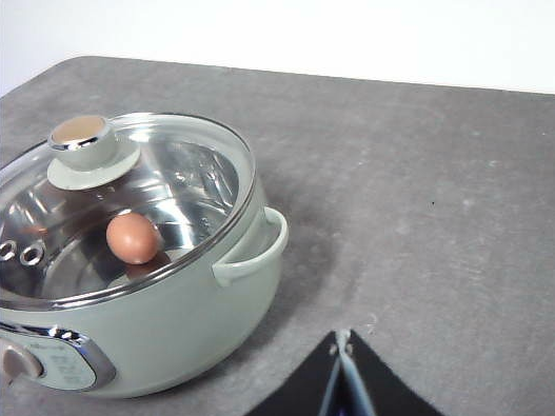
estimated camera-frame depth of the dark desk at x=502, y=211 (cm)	53.2
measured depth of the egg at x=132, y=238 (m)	0.419
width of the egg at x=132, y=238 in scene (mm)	47
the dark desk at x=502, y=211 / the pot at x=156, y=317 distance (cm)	38.0
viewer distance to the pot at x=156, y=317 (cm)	32.9
